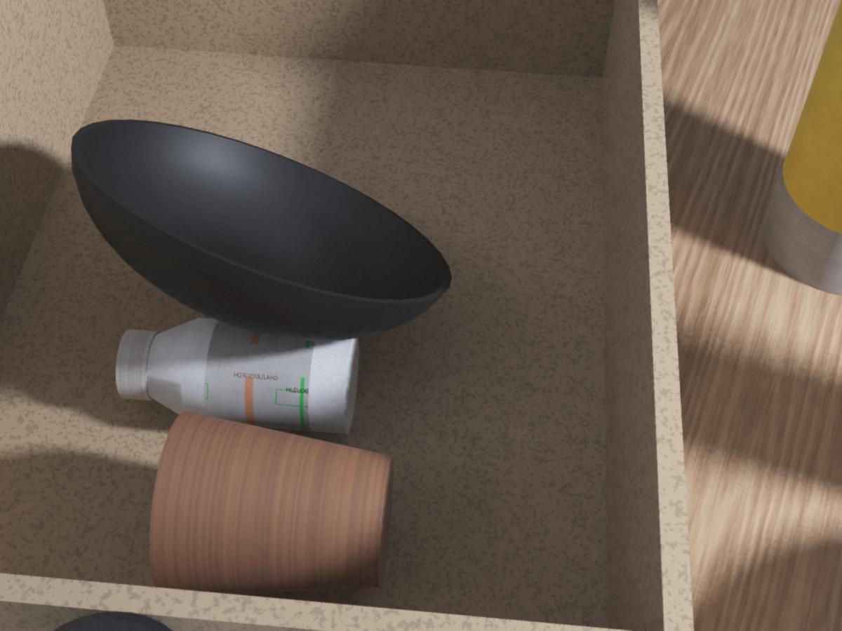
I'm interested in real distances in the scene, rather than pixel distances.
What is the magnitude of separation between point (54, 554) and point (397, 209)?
238mm

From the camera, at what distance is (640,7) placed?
1.648ft

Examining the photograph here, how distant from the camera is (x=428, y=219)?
0.582 m

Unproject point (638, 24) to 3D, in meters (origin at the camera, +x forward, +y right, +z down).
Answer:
(0.497, 0.095, -0.126)

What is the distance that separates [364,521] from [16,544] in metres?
0.156

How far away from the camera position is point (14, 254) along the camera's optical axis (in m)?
0.549

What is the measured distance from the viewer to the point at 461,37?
2.098 feet

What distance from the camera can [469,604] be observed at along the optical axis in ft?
1.483

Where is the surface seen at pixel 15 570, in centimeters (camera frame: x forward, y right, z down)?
(46.0, -16.3, 10.2)

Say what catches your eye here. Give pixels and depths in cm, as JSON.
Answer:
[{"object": "bowl", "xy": [254, 231], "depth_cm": 53.8}, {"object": "cup", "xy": [266, 510], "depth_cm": 40.8}]

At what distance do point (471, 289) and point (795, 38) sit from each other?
0.280 metres

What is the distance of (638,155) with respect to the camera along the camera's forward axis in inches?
18.19

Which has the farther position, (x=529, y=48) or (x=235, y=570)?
(x=529, y=48)

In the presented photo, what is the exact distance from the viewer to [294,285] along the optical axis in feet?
1.332

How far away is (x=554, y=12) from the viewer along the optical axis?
2.036 feet

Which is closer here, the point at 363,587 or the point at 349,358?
the point at 363,587

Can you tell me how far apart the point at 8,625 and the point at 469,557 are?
189mm

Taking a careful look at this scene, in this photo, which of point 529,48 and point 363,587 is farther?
point 529,48
